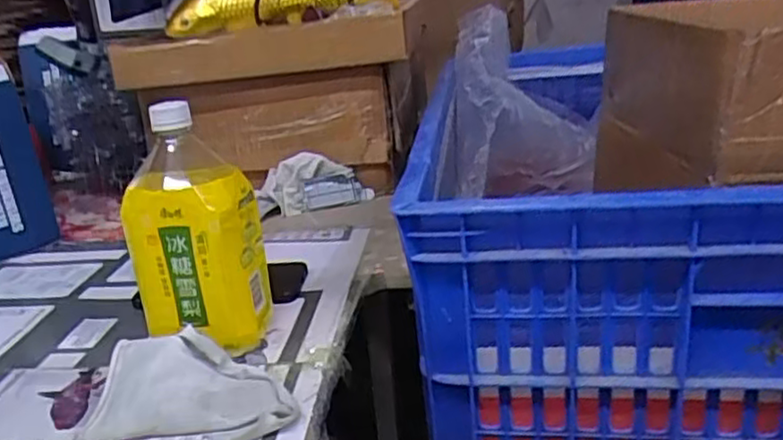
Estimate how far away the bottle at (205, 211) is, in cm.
56.6
